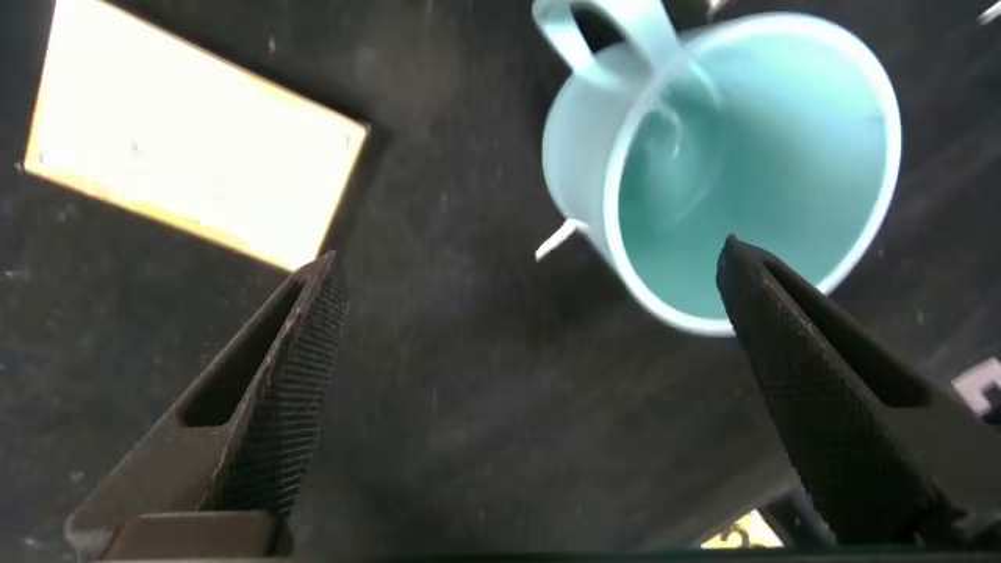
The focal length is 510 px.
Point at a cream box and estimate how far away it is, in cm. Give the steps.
Position in the image: (186, 149)
Opposite edges: (154, 219), (217, 56)
Size in pixels = √((217 - 154)² + (219 - 56)²) = 175 px
True size ≈ 6.2 cm
Distance from the camera = focal length × true size / size in pixels = 510 × 6.2 / 175 = 18.1 cm
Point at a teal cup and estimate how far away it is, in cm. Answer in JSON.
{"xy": [735, 157], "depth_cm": 18.5}
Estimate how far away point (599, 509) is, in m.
0.280
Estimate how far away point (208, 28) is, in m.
0.173
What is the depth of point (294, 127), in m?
0.174
